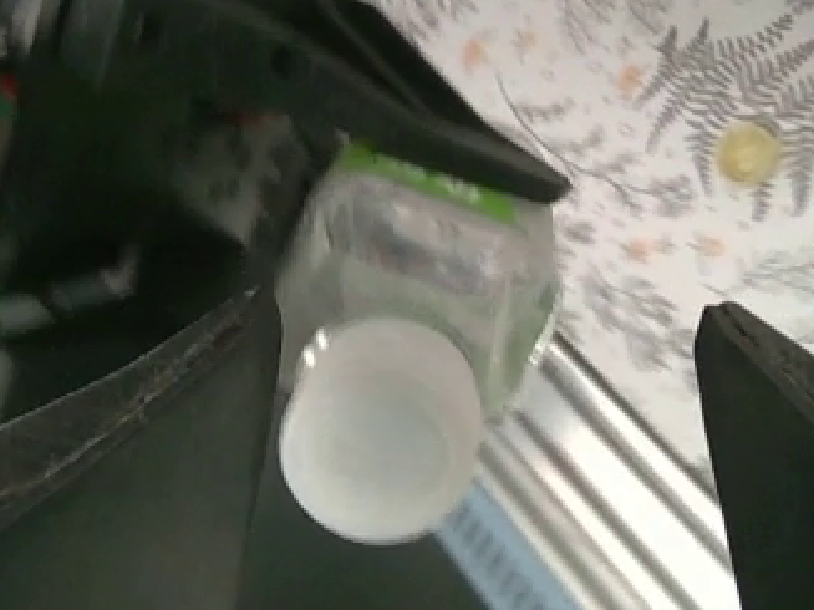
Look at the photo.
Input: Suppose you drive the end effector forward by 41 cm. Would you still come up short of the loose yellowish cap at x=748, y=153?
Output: No
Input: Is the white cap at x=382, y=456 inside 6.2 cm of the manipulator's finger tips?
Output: Yes
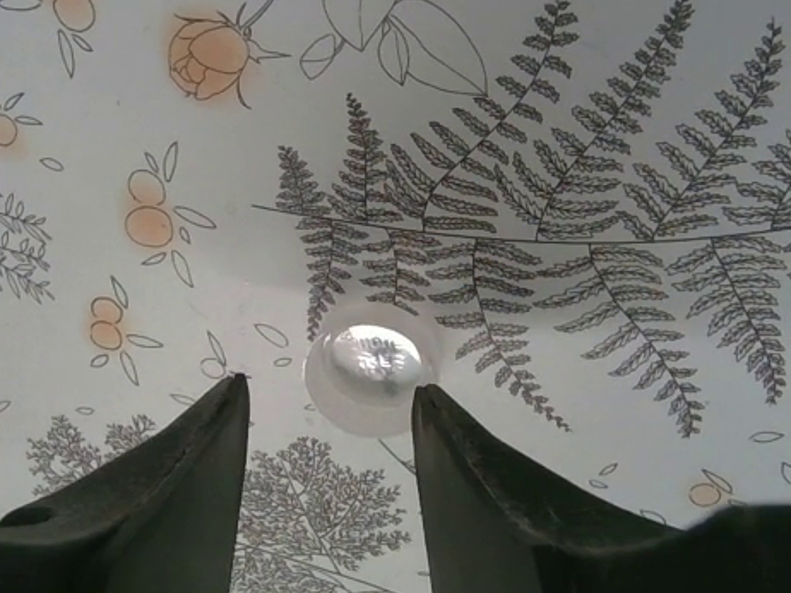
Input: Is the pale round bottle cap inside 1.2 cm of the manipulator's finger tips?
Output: No
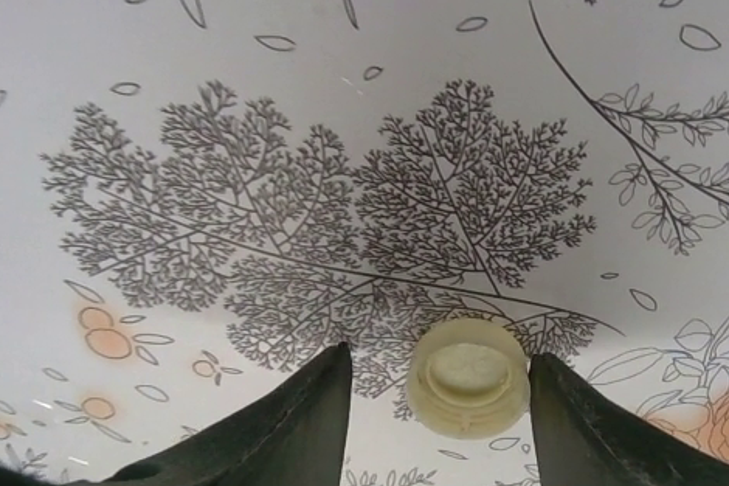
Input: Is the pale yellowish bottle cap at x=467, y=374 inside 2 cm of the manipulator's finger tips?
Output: Yes
